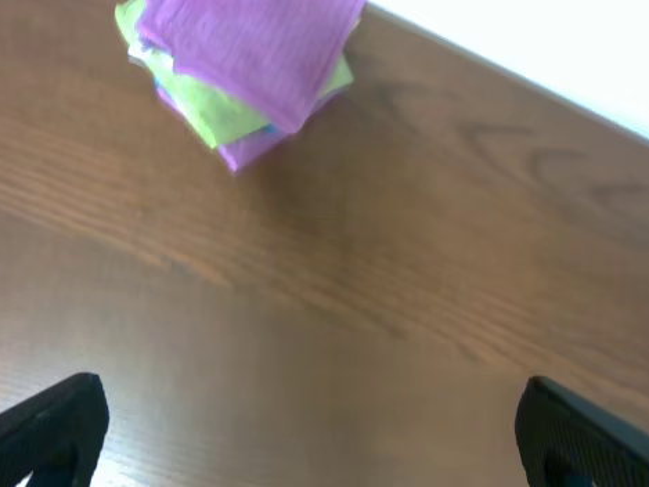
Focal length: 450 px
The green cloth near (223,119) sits 31.0 cm from the gripper's fingertips.
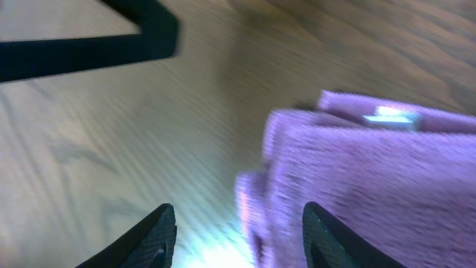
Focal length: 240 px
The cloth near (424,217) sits 9.8 cm from the gripper's fingertips.
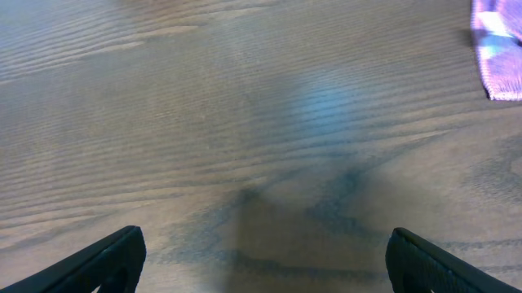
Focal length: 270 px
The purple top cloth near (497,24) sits 26.2 cm from the gripper's fingertips.
